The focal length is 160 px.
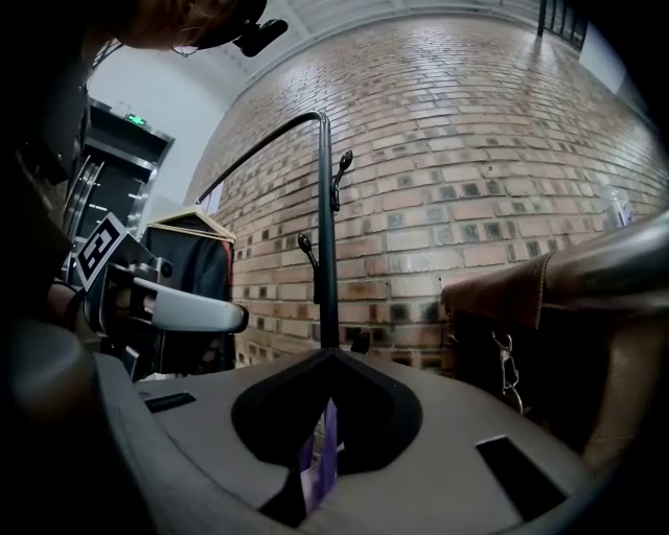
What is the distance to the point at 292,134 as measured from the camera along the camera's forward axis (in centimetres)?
70.8

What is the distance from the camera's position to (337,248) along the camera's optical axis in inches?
18.94

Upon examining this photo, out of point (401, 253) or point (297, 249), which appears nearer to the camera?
point (401, 253)

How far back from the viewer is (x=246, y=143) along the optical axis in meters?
0.968

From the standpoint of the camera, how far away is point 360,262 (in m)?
0.442

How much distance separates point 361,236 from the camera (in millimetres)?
454

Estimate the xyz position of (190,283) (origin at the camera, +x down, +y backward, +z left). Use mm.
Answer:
(73, -561, 645)

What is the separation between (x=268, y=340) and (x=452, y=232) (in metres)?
0.703

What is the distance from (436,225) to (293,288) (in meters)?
0.480

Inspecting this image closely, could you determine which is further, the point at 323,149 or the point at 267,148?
the point at 267,148

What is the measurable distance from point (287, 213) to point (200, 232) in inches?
18.64

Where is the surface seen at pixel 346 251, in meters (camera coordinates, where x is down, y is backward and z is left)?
(-0.048, -0.466, -0.033)

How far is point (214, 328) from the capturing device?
0.106 m

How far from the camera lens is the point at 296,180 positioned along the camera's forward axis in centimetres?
61.5

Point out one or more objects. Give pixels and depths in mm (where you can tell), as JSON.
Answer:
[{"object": "brown leather bag", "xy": [501, 296]}, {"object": "green sign", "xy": [137, 120]}, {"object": "wooden hanger", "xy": [193, 219]}, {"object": "dark coat", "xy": [193, 282], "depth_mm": 573}]

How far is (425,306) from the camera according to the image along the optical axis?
352mm

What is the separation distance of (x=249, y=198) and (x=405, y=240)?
31.67 inches

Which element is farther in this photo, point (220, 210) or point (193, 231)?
point (220, 210)
